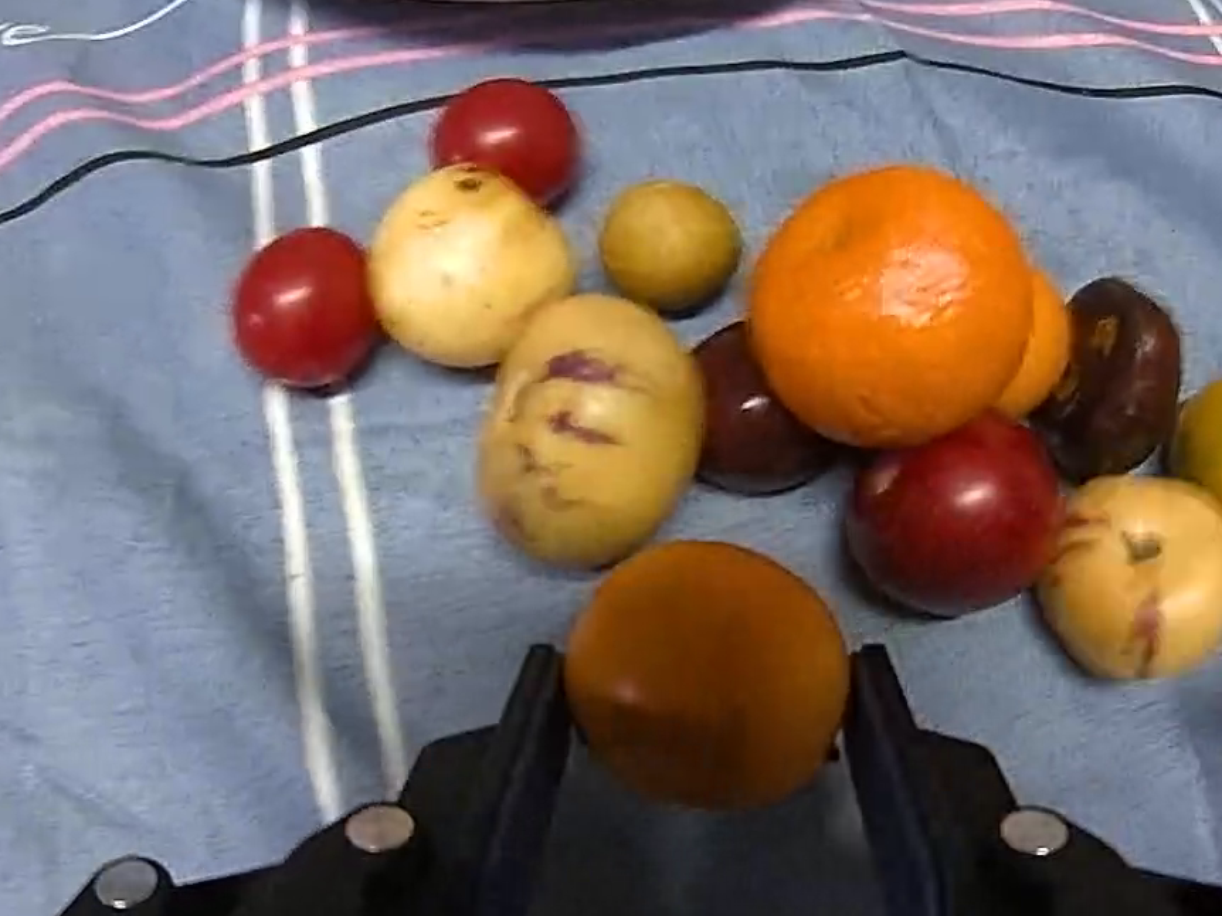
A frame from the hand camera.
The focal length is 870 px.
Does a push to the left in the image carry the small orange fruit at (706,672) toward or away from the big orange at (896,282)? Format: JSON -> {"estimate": "away from"}
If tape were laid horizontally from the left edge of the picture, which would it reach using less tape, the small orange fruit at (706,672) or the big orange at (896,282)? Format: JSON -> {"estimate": "the small orange fruit"}
